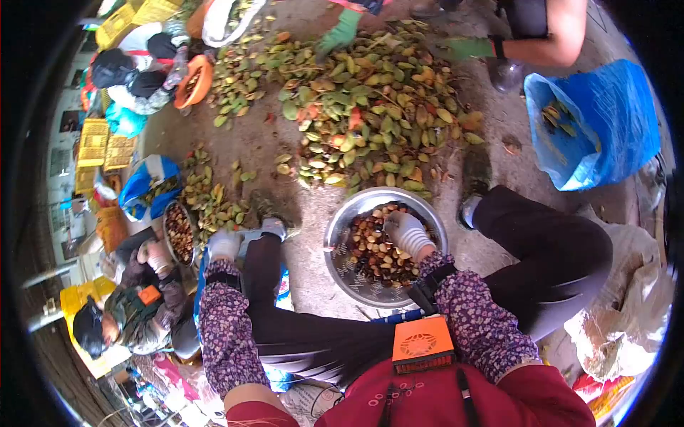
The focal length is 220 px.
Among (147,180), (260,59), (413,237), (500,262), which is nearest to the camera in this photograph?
(413,237)

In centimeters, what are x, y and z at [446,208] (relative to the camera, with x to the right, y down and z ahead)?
(29.6, -4.7, 61.5)

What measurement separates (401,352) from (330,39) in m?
0.763

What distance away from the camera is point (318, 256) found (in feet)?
2.513

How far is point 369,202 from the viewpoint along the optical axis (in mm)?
673

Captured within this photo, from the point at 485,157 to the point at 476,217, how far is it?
19.6cm

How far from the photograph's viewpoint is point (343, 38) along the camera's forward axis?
46.8 centimetres

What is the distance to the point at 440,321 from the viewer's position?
1.005 feet

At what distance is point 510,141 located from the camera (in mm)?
511

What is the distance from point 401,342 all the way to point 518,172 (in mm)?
612

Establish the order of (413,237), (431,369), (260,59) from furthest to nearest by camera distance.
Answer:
(260,59) → (413,237) → (431,369)

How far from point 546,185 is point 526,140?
161mm

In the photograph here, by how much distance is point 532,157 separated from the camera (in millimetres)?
486

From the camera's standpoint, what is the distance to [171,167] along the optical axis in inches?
34.44

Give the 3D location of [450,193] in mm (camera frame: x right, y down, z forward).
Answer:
(310, -93, 609)

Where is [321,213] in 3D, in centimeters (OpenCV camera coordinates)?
(-9.0, -3.4, 73.9)

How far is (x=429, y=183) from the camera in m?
0.628

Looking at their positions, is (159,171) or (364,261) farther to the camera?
(159,171)

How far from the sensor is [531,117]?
0.454 metres

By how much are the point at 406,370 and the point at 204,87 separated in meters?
1.270

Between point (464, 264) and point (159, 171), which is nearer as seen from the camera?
point (464, 264)

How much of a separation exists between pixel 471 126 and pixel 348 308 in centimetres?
75.7

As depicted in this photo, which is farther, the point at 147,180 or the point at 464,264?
the point at 147,180
